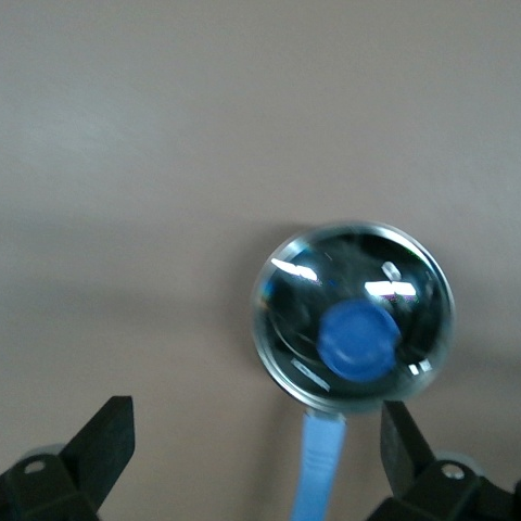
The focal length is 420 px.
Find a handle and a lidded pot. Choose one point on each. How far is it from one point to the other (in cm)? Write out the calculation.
Handle: at (320, 467), depth: about 38.1 cm
Lidded pot: at (292, 326), depth: about 38.0 cm
Gap across the image: about 13.2 cm
Depth gap = 38.1 - 38.0 = 0.1 cm
Distance = sqrt(gap across the image^2 + depth gap^2) = sqrt(13.2^2 + 0.1^2) = 13.2 cm
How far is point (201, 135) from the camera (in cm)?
43.1
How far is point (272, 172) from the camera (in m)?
0.43
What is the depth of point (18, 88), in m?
0.43
